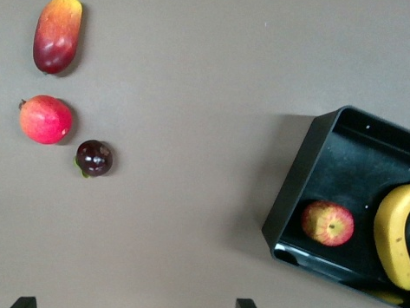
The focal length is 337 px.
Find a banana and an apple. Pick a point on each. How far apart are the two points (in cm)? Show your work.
Banana: at (399, 235), depth ≈ 54.6 cm
Apple: at (327, 223), depth ≈ 52.3 cm
Gap in the image plane ≈ 13.3 cm
Depth gap = 54.6 − 52.3 = 2.3 cm
Distance = √(gap in the image plane² + depth gap²) = √(13.3² + 2.3²) = 13.5 cm
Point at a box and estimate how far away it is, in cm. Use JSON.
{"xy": [302, 180], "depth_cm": 48.9}
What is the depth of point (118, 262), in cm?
62.6
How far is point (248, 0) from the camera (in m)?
0.532
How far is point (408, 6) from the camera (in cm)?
52.0
